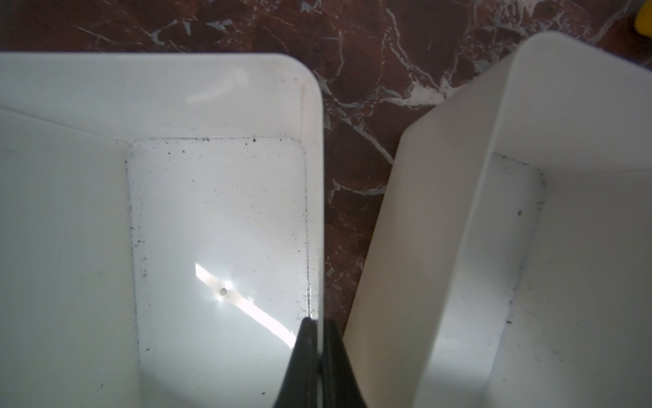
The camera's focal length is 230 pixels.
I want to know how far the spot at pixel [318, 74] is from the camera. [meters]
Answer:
0.162 meters
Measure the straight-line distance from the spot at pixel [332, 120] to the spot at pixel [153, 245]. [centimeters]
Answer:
14.8 centimeters
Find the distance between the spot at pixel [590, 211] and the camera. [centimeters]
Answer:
13.8 centimeters
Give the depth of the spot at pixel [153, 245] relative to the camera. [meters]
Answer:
0.155 meters
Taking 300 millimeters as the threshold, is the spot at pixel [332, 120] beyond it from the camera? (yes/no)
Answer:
no
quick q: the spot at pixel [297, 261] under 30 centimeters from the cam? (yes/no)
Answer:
yes
